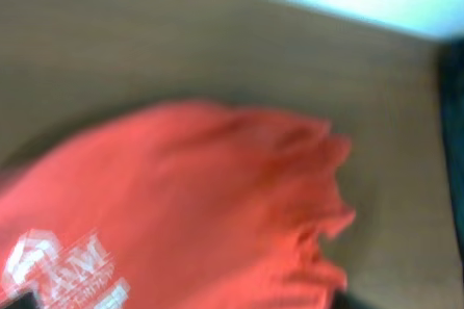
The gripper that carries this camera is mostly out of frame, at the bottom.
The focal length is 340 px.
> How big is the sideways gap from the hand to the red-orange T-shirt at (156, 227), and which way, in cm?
3.0 centimetres left, roughly.
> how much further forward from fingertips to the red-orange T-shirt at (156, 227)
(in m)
0.215 metres.
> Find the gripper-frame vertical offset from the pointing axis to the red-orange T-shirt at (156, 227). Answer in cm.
It's 11.1 centimetres down.
